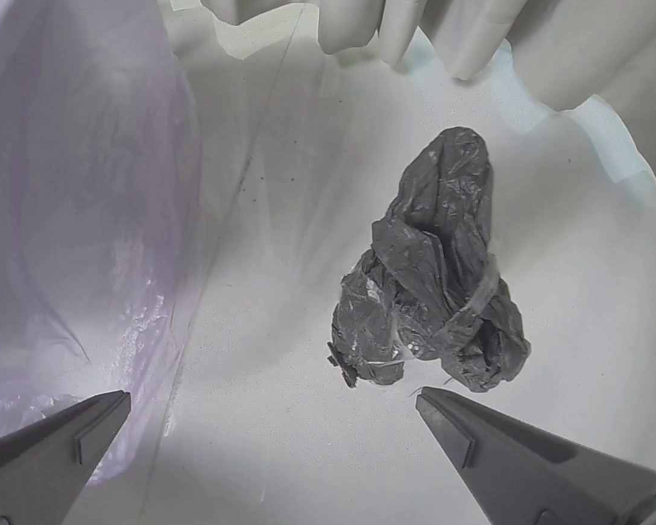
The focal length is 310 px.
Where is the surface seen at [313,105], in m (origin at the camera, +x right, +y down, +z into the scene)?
(-0.012, -0.166, 0.308)

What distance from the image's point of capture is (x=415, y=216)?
0.132 m

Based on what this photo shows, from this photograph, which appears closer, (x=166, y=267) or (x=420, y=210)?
(x=420, y=210)

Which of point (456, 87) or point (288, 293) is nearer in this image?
point (288, 293)

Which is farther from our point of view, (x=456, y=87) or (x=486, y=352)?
(x=456, y=87)

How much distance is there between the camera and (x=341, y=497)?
0.791ft

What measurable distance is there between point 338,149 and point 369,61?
133mm

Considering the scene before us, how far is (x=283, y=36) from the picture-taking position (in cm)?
32.3

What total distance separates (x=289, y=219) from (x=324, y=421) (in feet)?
0.593

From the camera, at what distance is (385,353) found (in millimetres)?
173

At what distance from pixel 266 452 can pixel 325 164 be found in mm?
269

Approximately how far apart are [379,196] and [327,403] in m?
0.194

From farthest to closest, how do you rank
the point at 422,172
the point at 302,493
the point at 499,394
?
1. the point at 499,394
2. the point at 302,493
3. the point at 422,172

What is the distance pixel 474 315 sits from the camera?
0.120 meters

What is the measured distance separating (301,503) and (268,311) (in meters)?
0.175

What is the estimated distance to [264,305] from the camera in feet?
0.870

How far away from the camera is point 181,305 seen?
25.4cm

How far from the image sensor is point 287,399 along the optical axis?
253mm

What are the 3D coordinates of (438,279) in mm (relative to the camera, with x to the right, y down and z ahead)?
(47, 7, 131)

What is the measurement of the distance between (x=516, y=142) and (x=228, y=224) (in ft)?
1.128

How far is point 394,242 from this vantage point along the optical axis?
0.441 ft

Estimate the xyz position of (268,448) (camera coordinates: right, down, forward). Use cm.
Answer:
(-4.5, 15.9, 24.2)

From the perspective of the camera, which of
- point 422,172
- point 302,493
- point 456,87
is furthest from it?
point 456,87
